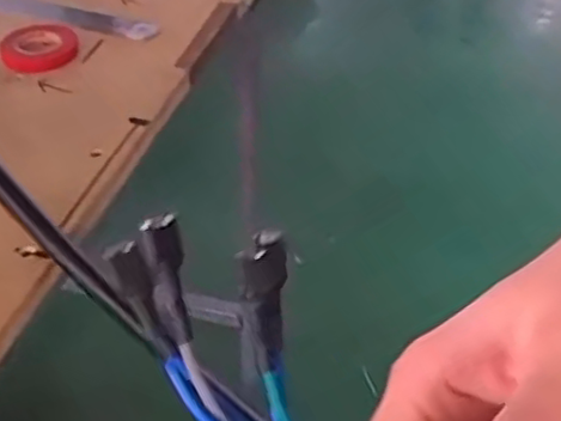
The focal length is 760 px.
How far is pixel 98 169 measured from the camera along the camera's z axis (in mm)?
497

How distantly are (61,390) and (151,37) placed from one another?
2.078 ft

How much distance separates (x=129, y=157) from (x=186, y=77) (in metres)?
0.115

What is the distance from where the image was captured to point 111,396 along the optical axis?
44.14 inches

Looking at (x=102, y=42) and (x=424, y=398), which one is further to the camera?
(x=102, y=42)

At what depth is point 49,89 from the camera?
56.7 centimetres

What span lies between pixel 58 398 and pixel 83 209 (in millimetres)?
715

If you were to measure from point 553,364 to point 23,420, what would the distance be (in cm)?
103.1

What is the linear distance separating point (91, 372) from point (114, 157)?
0.666m

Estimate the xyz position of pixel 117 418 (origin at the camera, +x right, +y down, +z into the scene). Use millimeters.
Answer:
(-244, 312, 1141)

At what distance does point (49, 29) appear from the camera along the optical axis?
24.65 inches

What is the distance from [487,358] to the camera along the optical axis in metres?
0.216

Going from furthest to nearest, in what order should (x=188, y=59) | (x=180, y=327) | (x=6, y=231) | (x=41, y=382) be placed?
(x=41, y=382) → (x=188, y=59) → (x=6, y=231) → (x=180, y=327)

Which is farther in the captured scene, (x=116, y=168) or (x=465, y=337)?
(x=116, y=168)

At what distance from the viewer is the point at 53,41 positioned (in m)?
0.619

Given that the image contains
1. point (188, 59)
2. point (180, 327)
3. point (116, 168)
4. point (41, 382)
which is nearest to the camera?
point (180, 327)

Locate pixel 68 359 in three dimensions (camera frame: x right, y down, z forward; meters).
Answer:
(-0.300, 0.211, 1.074)

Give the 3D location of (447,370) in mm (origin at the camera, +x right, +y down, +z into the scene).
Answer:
(47, 45, 217)

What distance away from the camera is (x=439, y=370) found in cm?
21.7

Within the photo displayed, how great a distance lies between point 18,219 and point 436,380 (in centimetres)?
28.5

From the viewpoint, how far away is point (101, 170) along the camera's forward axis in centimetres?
49.6

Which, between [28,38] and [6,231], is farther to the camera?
[28,38]

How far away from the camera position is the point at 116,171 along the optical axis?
1.627 ft
